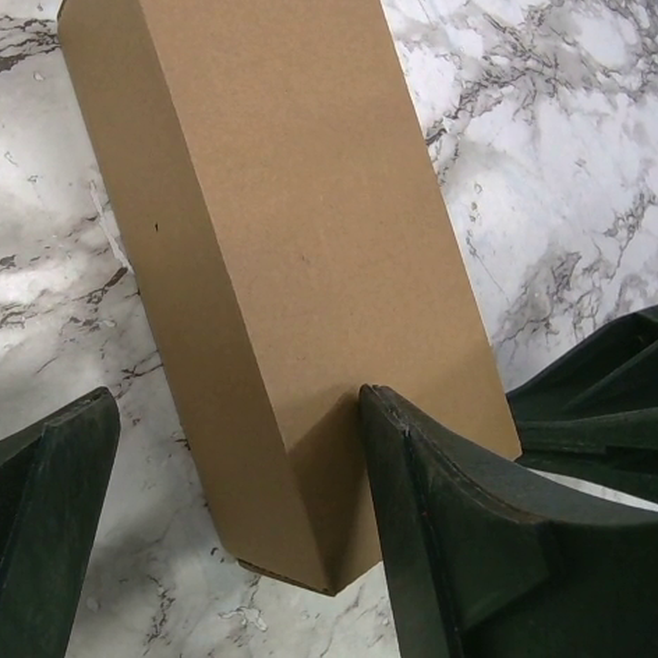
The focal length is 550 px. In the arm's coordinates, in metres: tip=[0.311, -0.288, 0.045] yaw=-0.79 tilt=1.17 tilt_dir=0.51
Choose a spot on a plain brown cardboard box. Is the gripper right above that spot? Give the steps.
Plain brown cardboard box: pixel (251, 121)
Where the gripper would land: (238, 398)
Gap right in the picture ≈ -0.007 m (measured in the arm's xy plane; from this camera angle, the point appears right of the landing spot)
Gap up in the picture ≈ 0.071 m
Picture right, in the arm's axes = (cos(yaw), sin(yaw)) = (cos(-0.79), sin(-0.79)) = (0.704, -0.710)
Picture up, in the arm's axes = (-sin(yaw), cos(yaw)) = (0.710, 0.704)
Move = gap right × picture right + gap up × picture up = -0.007 × (0.704, -0.710) + 0.071 × (0.710, 0.704) = (0.045, 0.055) m
Goal = tip + move = (0.311, -0.288) + (0.045, 0.055) = (0.356, -0.233) m
Length of the move = √(0.045² + 0.055²) = 0.071 m
Lined up (within 0.02 m)? 0.071 ≥ 0.02, so no
